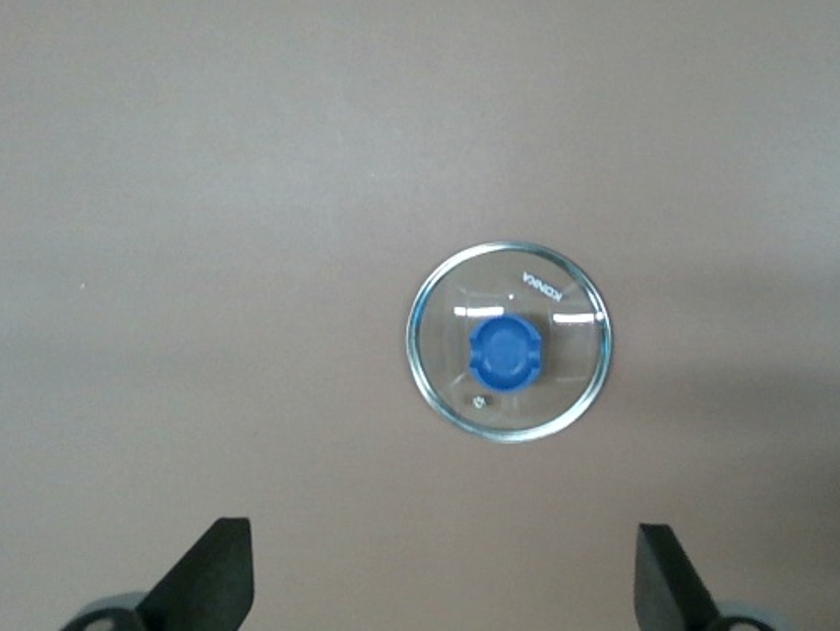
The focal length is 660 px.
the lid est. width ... 0.173 m
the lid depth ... 0.503 m
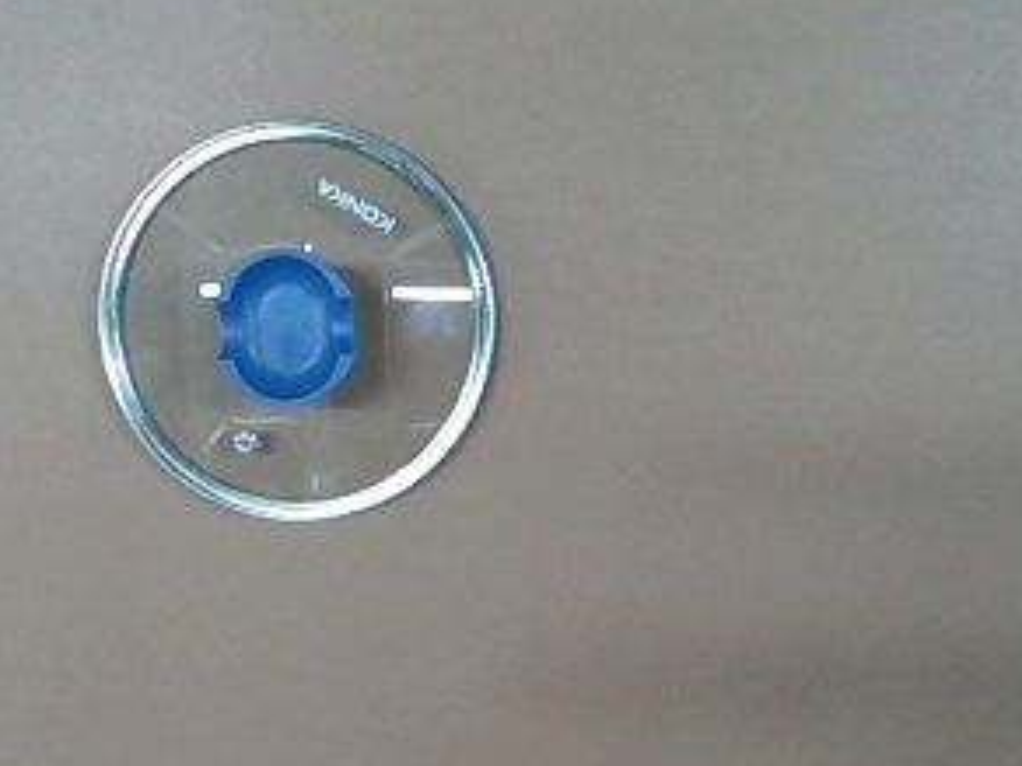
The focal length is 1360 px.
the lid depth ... 0.540 m
